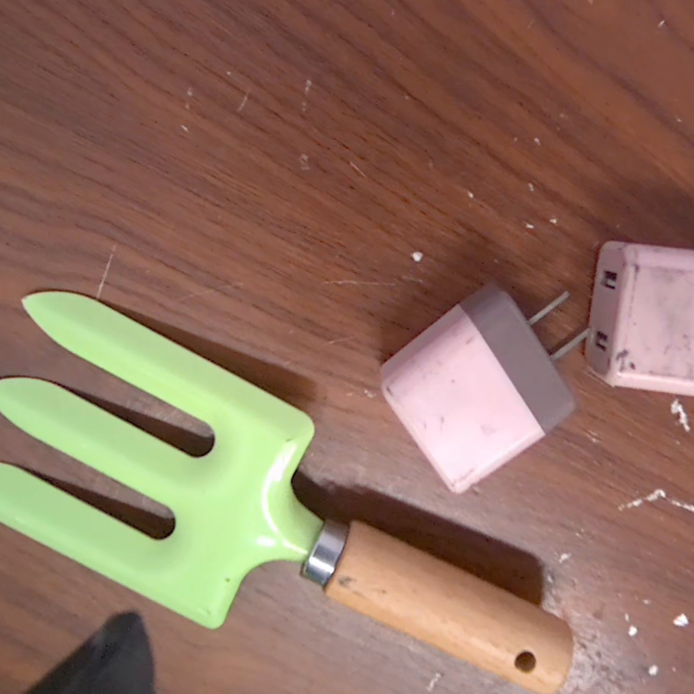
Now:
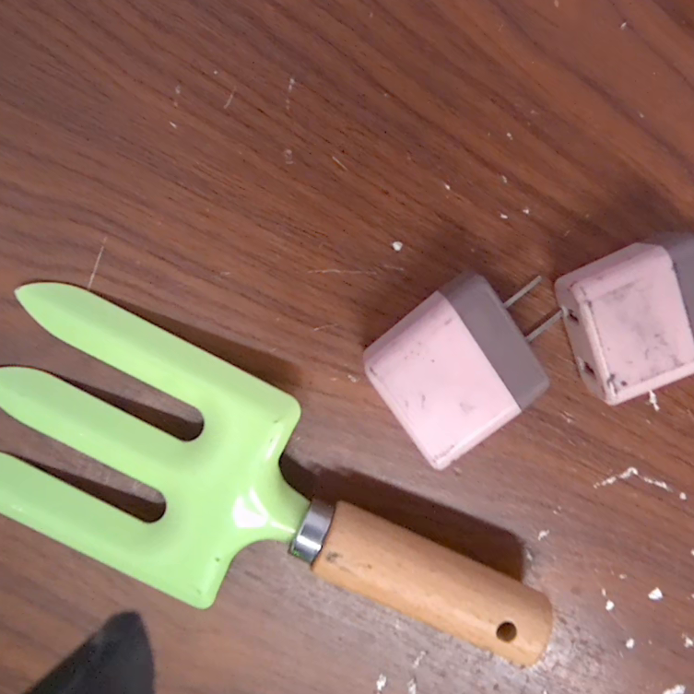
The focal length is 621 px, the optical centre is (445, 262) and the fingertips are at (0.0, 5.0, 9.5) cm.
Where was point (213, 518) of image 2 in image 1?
[224, 536]
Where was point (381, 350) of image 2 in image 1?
[398, 368]
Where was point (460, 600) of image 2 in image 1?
[477, 628]
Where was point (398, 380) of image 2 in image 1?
[416, 400]
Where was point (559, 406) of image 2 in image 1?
[584, 425]
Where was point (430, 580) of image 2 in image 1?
[446, 606]
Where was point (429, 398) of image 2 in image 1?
[448, 420]
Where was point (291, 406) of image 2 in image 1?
[305, 424]
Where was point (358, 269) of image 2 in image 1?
[376, 281]
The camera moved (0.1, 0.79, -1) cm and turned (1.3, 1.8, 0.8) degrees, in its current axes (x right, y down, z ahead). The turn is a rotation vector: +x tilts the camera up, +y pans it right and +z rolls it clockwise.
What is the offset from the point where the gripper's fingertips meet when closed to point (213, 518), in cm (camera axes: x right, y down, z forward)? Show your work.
In image 1: (224, 536)
Lens distortion: small
With the camera's turn undone = (224, 536) rotated by (-1.3, -1.8, -0.8) degrees = (203, 560)
Parallax in y = 560 − 518 = 42 px
Pixels from centre = 560 − 262 = 298 px
Depth = (focal length × move down − pixels from centre × move ahead) / parallax = (621 × 0.79 − 298 × (-1)) / 42 = (490.59 − (-298)) / 42 = 788.59 / 42 = 18.8 cm
Right of the camera ≈ -7.0 cm
Down from the camera ≈ 7.2 cm
Offset = (right, down, depth) − fingertips = (-7.0, 7.2, 18.8) − (0.0, 5.0, 9.5) = (-7.0, 2.2, 9.3) cm
Between the fingers? no
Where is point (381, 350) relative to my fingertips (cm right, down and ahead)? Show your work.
In image 1: (398, 368)
Lens distortion: small
With the camera's turn undone = (398, 368) rotated by (-1.3, -1.8, -0.8) degrees = (380, 384)
Parallax in y = 384 − 350 = 34 px
Pixels from centre = 384 − 262 = 122 px
Depth = (focal length × move down − pixels from centre × move ahead) / parallax = (621 × 0.79 − 122 × (-1)) / 34 = (490.59 − (-122)) / 34 = 612.59 / 34 = 18.0 cm
Right of the camera ≈ -1.9 cm
Down from the camera ≈ 2.4 cm
Offset = (right, down, depth) − fingertips = (-1.9, 2.4, 18.0) − (0.0, 5.0, 9.5) = (-1.9, -2.6, 8.5) cm
Between the fingers? no
